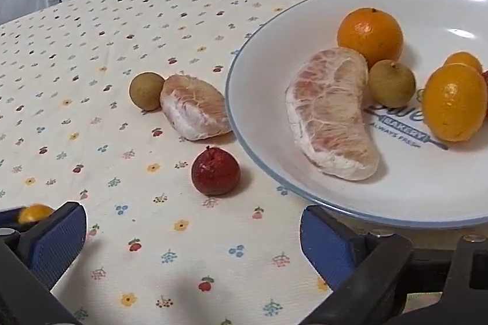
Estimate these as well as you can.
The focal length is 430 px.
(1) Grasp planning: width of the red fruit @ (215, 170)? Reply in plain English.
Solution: The red fruit @ (215, 170): about 1.0 in.
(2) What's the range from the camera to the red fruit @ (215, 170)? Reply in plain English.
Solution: The camera is 8.5 in from the red fruit @ (215, 170).
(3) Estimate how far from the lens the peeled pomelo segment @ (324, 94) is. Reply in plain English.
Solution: Roughly 8.7 in.
